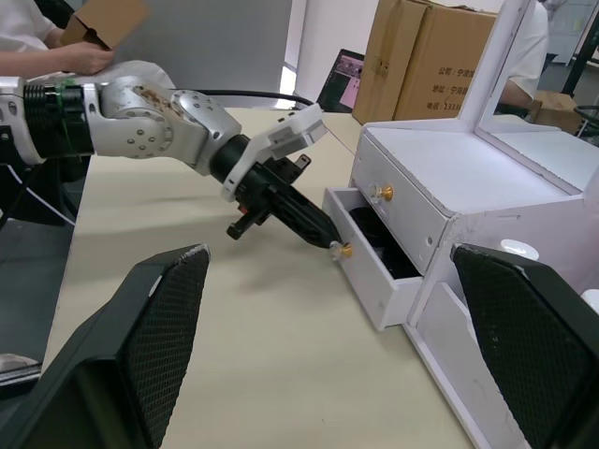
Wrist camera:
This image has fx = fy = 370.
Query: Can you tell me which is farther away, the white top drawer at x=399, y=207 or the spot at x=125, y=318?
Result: white top drawer at x=399, y=207
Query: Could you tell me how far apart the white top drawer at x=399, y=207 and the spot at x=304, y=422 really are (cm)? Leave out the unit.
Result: 17.5
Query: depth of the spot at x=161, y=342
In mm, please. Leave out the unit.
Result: 70
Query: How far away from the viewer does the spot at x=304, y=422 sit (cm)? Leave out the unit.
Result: 23.2
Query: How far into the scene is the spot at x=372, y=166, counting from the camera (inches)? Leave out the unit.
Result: 13.5
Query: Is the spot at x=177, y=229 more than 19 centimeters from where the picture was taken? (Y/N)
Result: Y
